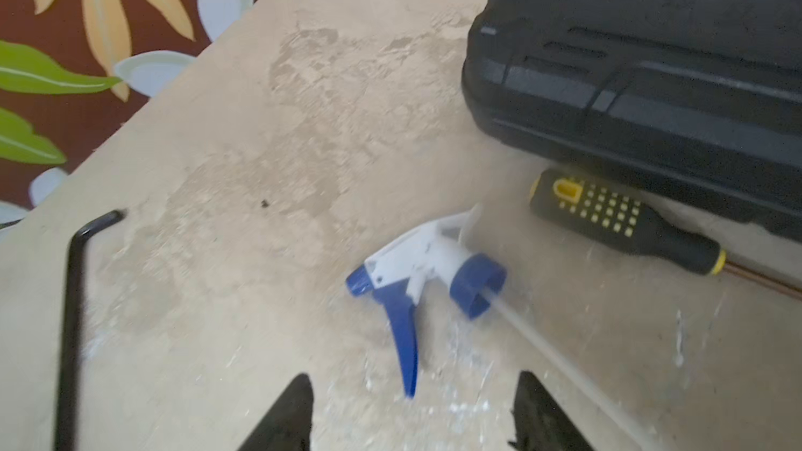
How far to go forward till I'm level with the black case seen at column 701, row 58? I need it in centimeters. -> 11.1
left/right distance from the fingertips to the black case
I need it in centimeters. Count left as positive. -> -13.1
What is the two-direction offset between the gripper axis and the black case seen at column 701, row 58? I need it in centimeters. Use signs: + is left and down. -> (-13.1, -6.3)
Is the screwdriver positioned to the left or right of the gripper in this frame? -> right
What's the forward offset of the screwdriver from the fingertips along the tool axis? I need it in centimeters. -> 10.8
